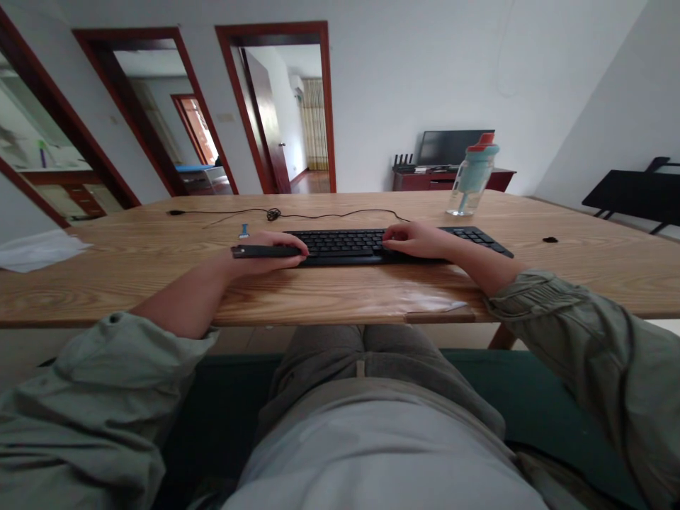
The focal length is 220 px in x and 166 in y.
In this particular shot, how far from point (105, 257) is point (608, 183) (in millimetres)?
3200

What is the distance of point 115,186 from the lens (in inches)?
84.35

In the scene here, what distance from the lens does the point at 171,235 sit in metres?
0.525

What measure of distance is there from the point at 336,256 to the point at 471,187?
1.454 ft

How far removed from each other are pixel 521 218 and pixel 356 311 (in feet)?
1.921

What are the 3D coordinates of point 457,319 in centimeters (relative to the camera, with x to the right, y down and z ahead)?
(14.7, 10.6, 27.4)

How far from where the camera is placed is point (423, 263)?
38.0 centimetres

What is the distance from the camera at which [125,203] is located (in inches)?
92.94

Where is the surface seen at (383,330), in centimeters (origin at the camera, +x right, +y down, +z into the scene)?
(11.8, 27.2, 60.1)

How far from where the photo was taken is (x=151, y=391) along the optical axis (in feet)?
0.702

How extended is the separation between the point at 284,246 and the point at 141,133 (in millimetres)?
3141

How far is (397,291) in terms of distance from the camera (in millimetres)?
316

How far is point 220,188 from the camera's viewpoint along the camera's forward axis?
15.404 feet

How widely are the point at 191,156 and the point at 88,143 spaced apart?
466.4cm

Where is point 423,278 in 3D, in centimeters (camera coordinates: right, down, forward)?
(13.2, 4.8, 34.4)

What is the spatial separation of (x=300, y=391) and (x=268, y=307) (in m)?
0.224

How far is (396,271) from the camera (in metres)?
0.361

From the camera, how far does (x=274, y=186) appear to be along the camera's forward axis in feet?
8.898
